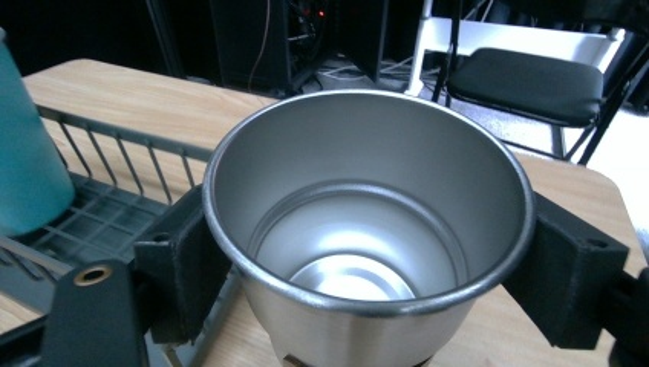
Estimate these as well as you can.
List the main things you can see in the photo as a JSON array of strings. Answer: ["metal cup", "teal container", "dark wire rack", "wooden table", "black folding chair", "black gripper jaws"]
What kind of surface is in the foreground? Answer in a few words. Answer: A light wood-look tabletop
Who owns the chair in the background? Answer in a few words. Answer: Can't tell from the photo
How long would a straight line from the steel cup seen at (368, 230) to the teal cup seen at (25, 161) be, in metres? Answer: around 0.210 meters
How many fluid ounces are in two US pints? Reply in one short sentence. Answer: Two US pints are 32 US fluid ounces.
